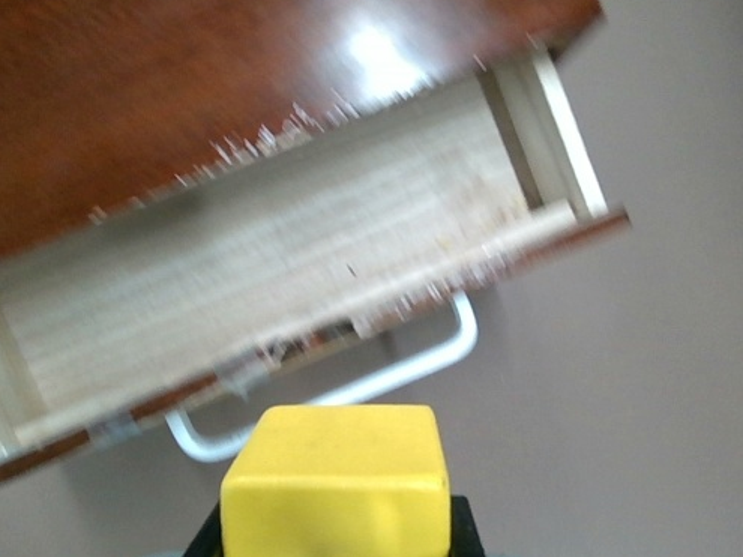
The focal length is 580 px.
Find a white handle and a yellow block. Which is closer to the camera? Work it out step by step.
White handle: pixel (448, 352), depth ≈ 29.6 cm
Yellow block: pixel (333, 490), depth ≈ 12.7 cm
Depths: 12.7 < 29.6
Answer: yellow block
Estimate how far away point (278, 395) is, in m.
0.452
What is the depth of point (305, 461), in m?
0.137
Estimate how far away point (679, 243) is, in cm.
48.9
